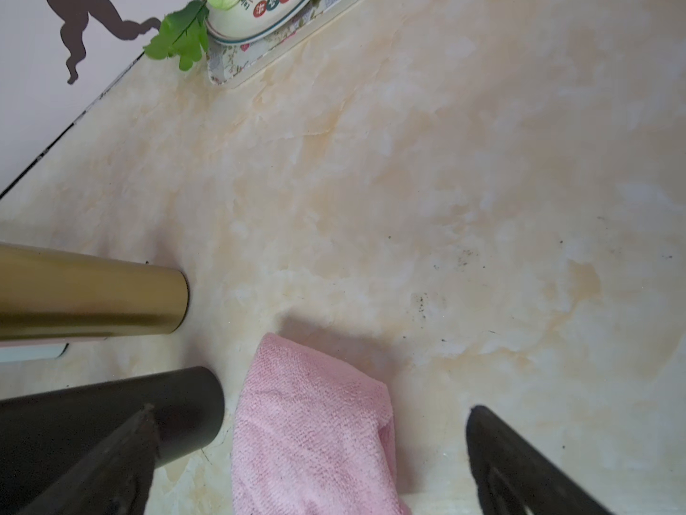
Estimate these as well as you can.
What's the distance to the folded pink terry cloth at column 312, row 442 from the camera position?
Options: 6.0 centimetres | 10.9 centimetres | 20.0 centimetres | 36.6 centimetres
20.0 centimetres
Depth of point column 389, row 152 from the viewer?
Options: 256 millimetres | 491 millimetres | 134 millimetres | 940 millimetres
256 millimetres
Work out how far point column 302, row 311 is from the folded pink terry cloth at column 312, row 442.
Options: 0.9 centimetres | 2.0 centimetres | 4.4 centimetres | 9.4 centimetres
9.4 centimetres
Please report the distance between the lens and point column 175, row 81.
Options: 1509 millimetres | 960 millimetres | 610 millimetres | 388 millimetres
388 millimetres
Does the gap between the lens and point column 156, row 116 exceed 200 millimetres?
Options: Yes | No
Yes
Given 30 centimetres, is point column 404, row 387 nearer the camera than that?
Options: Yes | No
Yes
